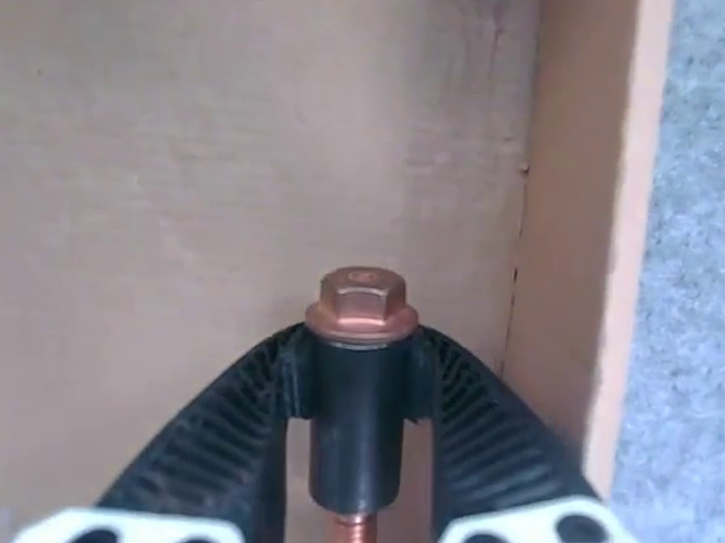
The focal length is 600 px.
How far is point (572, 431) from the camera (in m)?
0.099
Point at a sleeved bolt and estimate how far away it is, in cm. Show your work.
Position in the image: (357, 308)
Edge pixels: (362, 267), (362, 340)
Span in the image = 340 - 267 = 73 px
True span ≈ 1.5 cm
Depth = focal length × true span / span in the image = 600 × 1.5 / 73 = 12.3 cm
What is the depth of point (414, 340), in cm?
11.8
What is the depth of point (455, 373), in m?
0.109
